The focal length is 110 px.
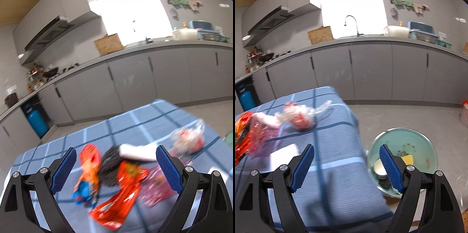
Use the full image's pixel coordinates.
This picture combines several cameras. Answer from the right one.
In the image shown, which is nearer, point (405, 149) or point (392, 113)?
point (405, 149)

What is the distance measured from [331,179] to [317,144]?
3.39 inches

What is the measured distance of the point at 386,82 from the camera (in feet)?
3.660

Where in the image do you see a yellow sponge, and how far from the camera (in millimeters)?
(408,158), 373 millimeters

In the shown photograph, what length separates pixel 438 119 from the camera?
0.957 meters

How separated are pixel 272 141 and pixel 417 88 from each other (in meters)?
1.337

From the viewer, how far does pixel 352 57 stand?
3.339 feet

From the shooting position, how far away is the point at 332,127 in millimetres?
252

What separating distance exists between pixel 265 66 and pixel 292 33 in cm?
78.0

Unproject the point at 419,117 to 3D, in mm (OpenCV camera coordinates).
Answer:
(725, 12, 1025)

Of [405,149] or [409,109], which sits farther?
[409,109]

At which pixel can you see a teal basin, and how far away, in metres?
(417,141), 0.328 metres

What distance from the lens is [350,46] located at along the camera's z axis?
0.951 meters

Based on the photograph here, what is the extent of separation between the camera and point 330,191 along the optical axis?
127 millimetres

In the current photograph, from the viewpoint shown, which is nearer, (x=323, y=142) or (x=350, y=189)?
(x=350, y=189)

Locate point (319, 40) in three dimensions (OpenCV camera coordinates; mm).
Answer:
(-448, -1098, 1272)

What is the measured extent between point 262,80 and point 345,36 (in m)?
1.506

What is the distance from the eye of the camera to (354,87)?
1214 millimetres

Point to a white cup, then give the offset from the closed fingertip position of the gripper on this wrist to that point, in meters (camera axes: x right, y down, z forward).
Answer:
[379,167], offset (0.112, 0.152, 0.252)

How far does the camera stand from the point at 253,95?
143.6 cm
